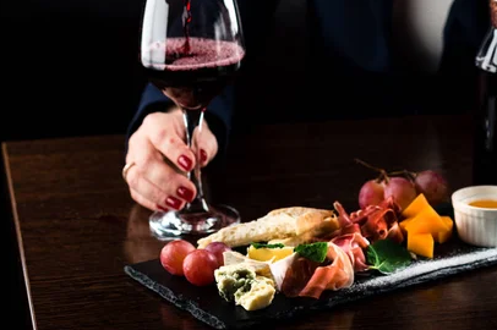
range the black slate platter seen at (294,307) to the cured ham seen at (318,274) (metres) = 0.03
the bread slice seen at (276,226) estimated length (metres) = 0.11
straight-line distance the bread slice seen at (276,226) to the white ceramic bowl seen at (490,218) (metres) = 0.18
